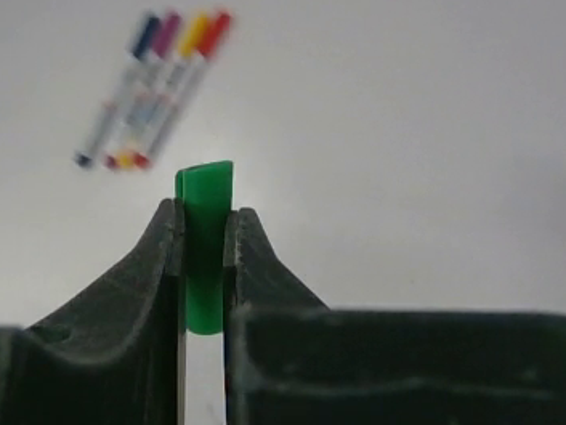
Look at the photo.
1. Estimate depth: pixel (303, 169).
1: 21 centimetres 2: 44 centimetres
2
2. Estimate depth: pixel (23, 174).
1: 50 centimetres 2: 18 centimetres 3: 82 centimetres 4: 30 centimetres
1
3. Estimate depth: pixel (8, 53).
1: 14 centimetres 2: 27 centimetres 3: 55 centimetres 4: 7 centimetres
3
